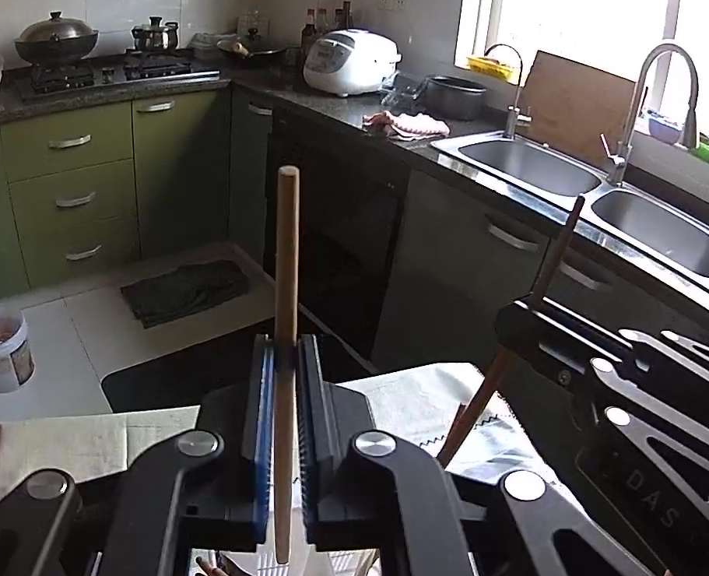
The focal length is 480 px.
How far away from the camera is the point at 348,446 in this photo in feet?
0.278

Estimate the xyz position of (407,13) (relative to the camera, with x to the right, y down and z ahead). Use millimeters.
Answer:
(237, -1041, 1627)

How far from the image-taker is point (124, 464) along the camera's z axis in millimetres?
442

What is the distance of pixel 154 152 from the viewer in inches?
62.93

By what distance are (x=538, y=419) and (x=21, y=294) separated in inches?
70.90

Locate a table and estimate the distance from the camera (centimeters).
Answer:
(51, 443), 43.4 centimeters

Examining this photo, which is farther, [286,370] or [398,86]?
[398,86]

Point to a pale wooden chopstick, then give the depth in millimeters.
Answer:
(286, 268), 122 millimeters

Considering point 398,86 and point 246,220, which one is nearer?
point 398,86

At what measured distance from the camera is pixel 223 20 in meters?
2.007

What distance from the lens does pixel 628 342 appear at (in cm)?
15.6

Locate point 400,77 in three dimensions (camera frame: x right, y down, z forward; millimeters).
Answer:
(187, -764, 1640)

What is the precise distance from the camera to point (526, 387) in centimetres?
109.9

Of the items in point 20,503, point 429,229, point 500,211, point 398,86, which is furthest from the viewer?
point 398,86

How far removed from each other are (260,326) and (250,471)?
5.565 feet

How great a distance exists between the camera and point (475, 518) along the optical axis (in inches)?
2.94

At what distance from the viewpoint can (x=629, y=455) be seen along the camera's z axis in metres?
0.102

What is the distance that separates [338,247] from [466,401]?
37.83 inches

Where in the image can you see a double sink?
(582, 184)

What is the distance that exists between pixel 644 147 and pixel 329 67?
1048 mm
